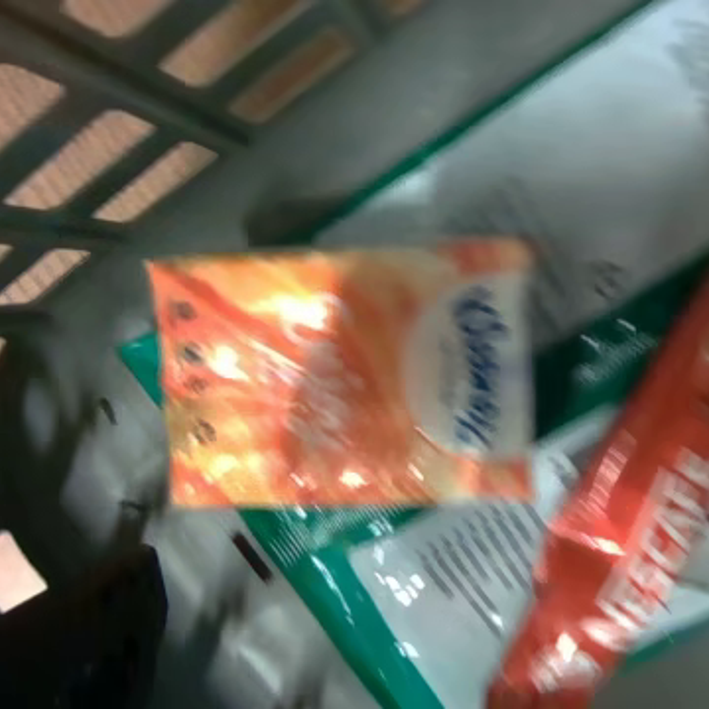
(1) Is the orange Kleenex tissue pack left or right of the gripper, and by how much?
Solution: Left 17 millimetres.
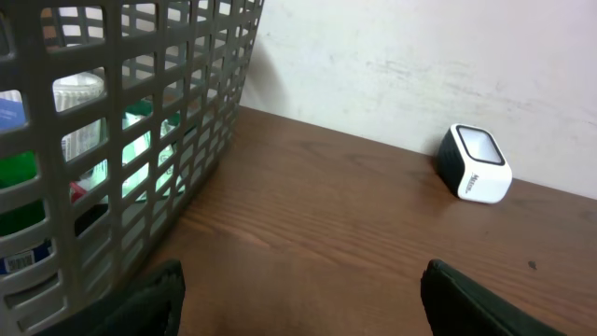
(2) Is the basket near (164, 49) left or right of the gripper, and by how much?
(A) left 72 millimetres (B) right 72 millimetres
Solution: A
